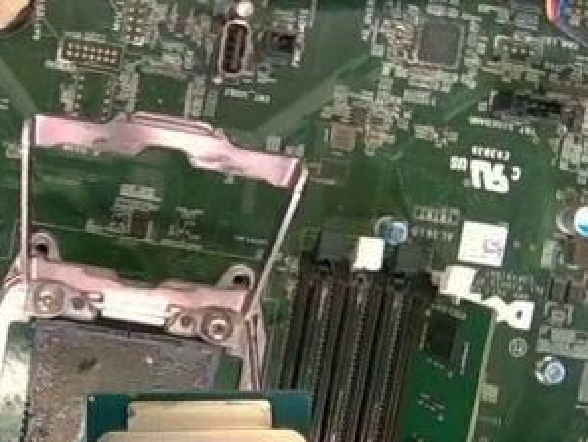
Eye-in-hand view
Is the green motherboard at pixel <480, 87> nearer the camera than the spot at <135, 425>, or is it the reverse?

The spot at <135, 425>.

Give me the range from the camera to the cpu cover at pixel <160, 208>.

Around 21.3 centimeters.

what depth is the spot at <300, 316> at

Around 22.0 centimeters.

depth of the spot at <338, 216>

Around 22.4 centimeters.

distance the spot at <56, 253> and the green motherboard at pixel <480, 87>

Around 12.7 centimeters.

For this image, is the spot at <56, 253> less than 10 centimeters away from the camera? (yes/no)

No.

